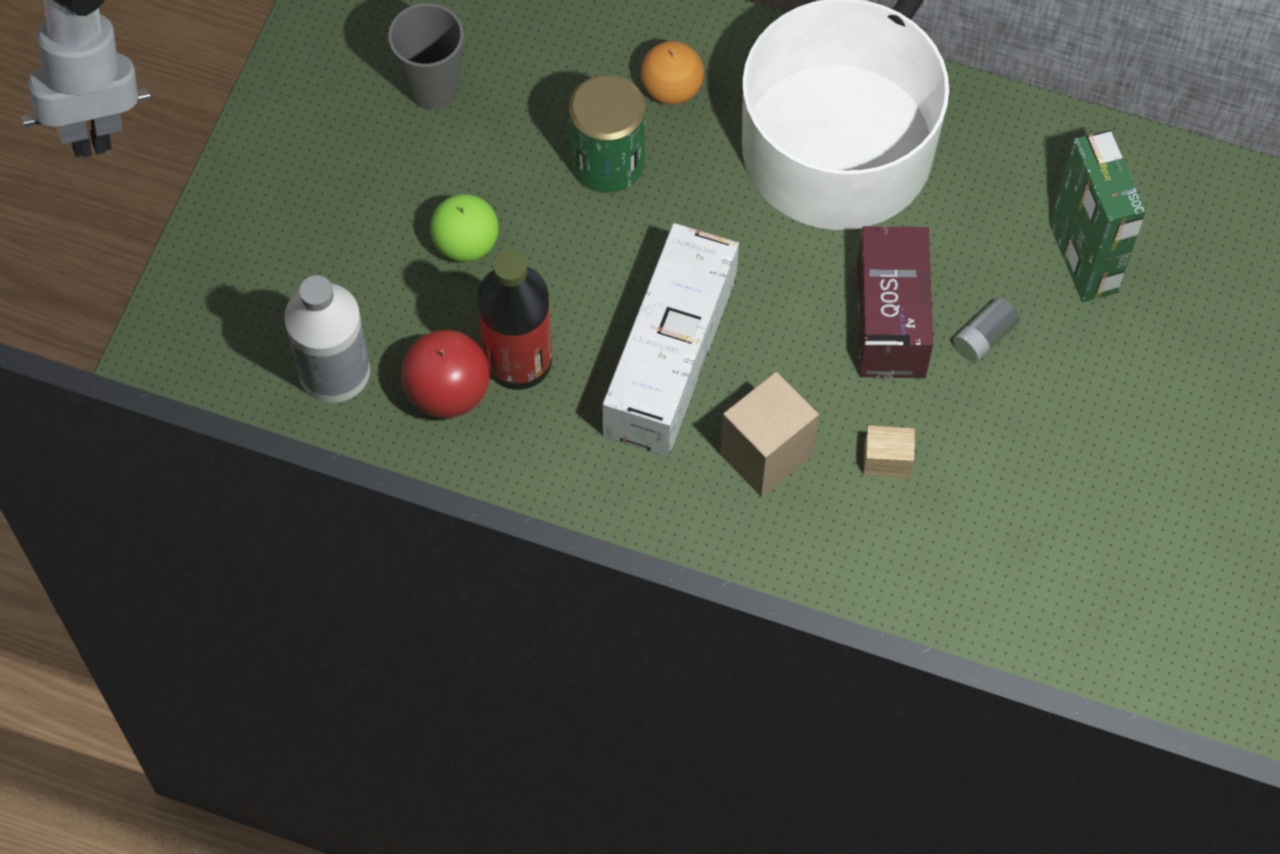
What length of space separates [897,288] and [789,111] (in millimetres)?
267

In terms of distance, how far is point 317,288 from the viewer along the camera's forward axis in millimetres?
2434

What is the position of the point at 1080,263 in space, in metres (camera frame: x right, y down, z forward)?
(0.428, -0.159, 2.588)

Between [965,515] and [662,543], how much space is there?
0.947 ft

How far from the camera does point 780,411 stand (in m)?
2.46

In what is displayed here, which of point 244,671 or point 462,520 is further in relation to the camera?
point 244,671

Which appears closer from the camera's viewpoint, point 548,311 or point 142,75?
point 548,311

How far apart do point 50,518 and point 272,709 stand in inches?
16.18

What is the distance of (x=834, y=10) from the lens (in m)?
2.64

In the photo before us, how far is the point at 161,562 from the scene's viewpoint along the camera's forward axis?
2462 millimetres

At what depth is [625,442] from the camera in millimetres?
2549

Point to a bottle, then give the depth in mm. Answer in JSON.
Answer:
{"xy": [515, 323], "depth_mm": 2453}

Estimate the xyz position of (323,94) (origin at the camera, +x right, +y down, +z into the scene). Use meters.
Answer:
(-0.323, -0.340, 2.717)

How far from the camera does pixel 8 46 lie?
12.332 feet

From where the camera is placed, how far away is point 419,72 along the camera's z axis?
2.63 meters

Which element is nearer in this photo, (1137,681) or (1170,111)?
(1137,681)

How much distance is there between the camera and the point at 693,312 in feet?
8.30

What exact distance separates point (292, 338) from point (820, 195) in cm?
53.2
